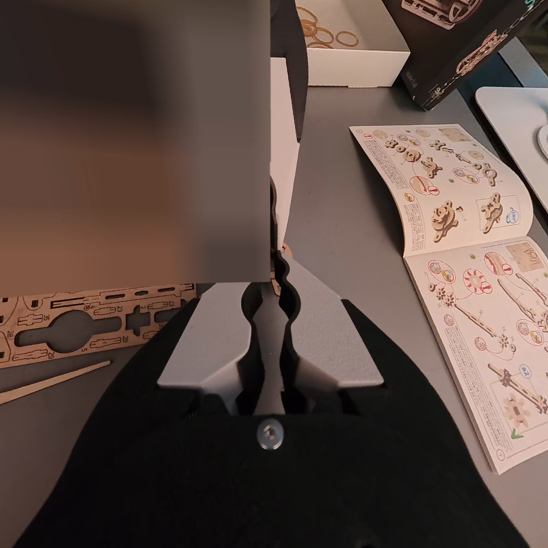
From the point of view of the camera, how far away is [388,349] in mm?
74

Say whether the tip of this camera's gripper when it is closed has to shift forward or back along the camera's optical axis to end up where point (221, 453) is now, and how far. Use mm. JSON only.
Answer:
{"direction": "back", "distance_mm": 106}

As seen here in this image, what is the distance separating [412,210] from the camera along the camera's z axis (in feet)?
0.627

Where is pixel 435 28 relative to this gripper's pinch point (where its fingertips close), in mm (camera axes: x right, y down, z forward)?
(160, -228, 72)

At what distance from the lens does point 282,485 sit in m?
0.043

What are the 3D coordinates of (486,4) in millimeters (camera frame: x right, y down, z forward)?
(179, -226, 193)

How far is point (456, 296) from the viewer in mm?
188

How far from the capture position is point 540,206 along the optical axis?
24.2cm

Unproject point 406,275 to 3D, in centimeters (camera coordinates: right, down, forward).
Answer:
(11.0, 0.2, 19.0)

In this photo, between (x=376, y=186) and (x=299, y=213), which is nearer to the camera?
(x=299, y=213)

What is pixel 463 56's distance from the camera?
0.210m

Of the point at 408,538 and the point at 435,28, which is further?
the point at 435,28

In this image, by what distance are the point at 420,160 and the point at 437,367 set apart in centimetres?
18.4

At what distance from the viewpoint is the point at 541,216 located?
23.7 centimetres

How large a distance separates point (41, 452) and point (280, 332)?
0.141 meters

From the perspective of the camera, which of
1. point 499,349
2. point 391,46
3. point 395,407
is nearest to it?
point 395,407

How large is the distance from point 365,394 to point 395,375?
0.46 inches

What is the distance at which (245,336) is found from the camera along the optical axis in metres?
0.078

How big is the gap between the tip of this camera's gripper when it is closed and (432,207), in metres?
0.149

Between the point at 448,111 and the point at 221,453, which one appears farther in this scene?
the point at 448,111

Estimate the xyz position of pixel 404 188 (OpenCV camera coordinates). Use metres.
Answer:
(0.113, -0.073, 0.198)

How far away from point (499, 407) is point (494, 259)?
0.397 ft

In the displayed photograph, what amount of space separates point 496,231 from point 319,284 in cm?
21.5

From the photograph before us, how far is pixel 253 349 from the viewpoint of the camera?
7.5 cm

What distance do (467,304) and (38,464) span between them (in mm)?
296

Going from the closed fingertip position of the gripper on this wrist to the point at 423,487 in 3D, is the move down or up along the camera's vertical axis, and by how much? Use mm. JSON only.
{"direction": "down", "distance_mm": 53}

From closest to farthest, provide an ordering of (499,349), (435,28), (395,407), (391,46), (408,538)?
(408,538), (395,407), (499,349), (435,28), (391,46)
